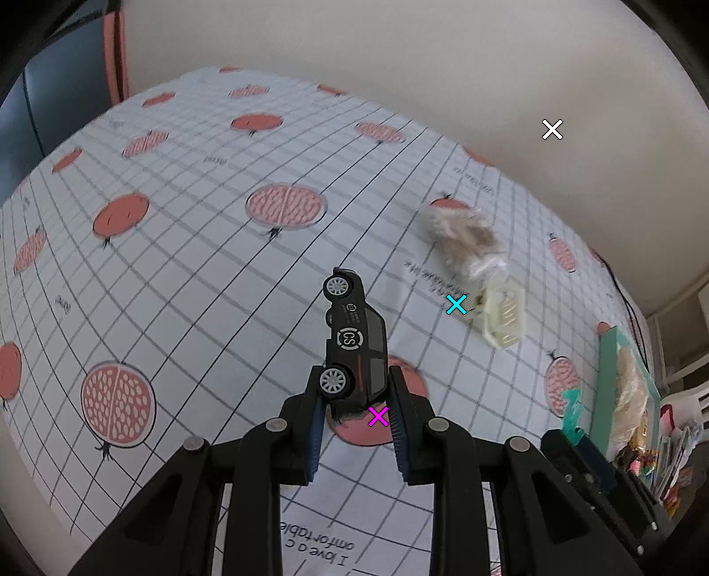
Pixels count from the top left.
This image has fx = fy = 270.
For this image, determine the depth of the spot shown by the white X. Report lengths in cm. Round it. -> approx. 32 centimetres
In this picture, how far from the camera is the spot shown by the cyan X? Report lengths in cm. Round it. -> approx. 22 centimetres
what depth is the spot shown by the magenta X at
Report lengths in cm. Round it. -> approx. 16 centimetres
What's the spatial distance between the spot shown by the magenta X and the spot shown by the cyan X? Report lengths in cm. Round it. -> approx. 12 centimetres
